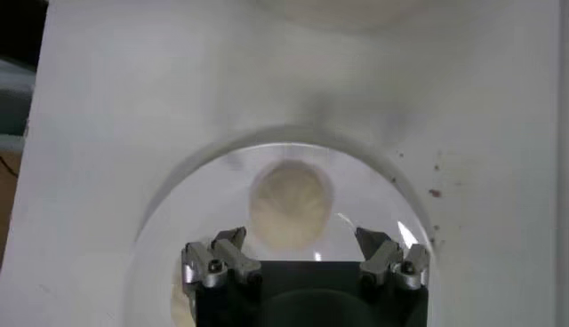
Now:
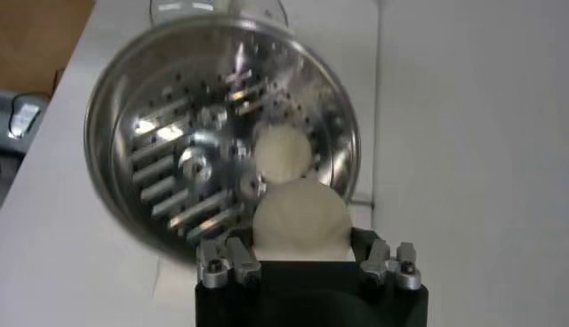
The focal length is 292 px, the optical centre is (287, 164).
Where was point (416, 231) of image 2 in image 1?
out of view
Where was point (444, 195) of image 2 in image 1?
out of view
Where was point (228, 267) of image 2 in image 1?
on the gripper
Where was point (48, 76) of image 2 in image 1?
out of view
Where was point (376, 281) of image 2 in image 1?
on the gripper
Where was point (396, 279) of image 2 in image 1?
on the gripper
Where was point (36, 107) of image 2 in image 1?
out of view
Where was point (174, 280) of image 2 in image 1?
out of view
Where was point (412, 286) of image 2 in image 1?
on the gripper
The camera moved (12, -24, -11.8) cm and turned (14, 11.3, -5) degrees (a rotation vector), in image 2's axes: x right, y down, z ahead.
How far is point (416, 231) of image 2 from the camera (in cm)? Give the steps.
In image 1: out of view, so can't triangulate
Depth ~ 45.0 cm
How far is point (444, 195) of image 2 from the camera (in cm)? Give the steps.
In image 1: out of view, so can't triangulate
Depth ~ 41.1 cm
